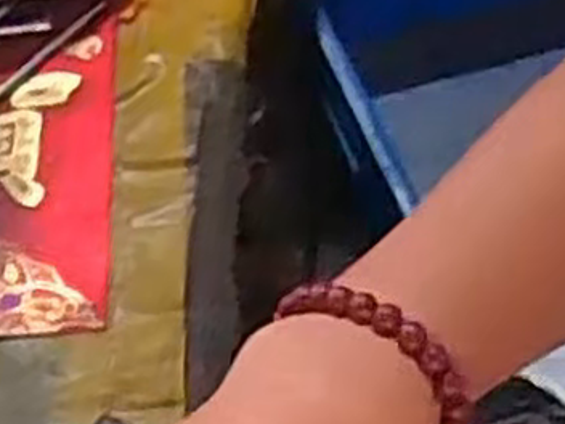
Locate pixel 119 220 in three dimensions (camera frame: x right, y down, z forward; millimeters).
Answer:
(-57, 3, 435)

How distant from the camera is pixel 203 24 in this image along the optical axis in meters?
0.50

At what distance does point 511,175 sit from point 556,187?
0.02m

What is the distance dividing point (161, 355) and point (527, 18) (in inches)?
31.60

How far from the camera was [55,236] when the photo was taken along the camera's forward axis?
43.0 cm

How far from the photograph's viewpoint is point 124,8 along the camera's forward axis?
19.60 inches

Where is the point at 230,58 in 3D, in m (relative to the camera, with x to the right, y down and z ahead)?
(-0.021, -0.063, 0.487)

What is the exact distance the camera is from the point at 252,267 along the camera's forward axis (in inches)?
34.99

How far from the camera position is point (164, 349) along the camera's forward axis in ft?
1.32

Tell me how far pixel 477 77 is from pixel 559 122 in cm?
73.0

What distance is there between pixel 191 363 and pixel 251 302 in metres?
0.50

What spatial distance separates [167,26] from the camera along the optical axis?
49.6 cm

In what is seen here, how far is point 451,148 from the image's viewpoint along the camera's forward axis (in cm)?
105.5

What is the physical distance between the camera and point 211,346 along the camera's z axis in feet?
1.33

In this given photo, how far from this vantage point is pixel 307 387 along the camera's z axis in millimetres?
299

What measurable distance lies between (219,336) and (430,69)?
746 mm

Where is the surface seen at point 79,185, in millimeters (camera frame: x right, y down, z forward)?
(-73, -10, 444)
